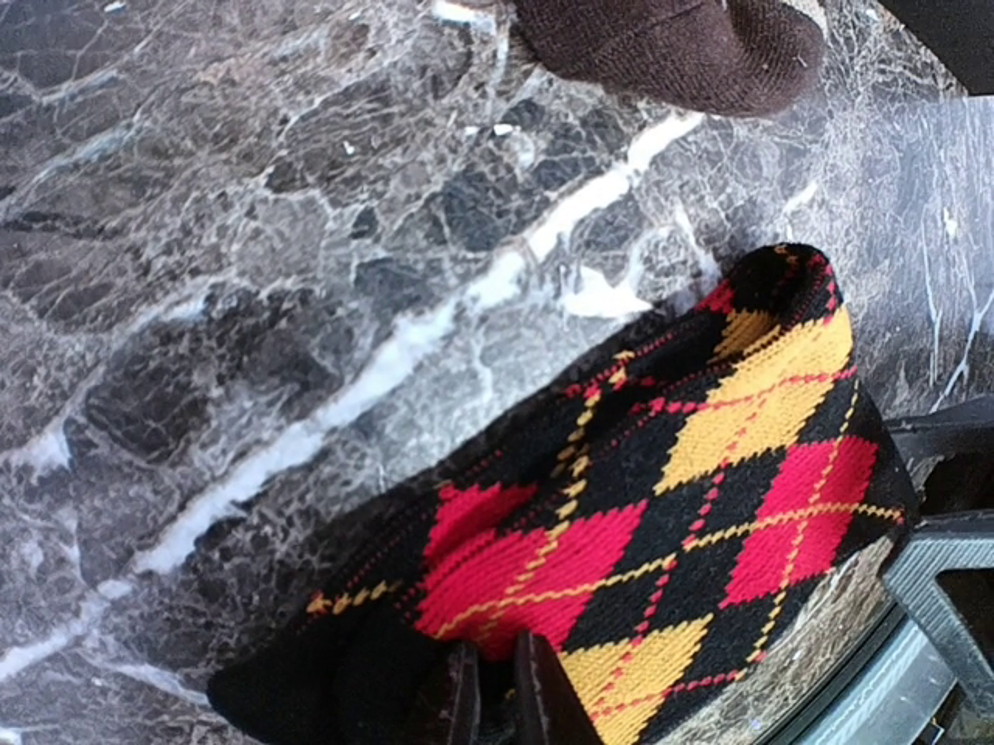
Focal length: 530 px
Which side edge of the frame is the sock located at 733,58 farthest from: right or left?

left

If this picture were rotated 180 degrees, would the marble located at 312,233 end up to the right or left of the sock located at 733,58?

right

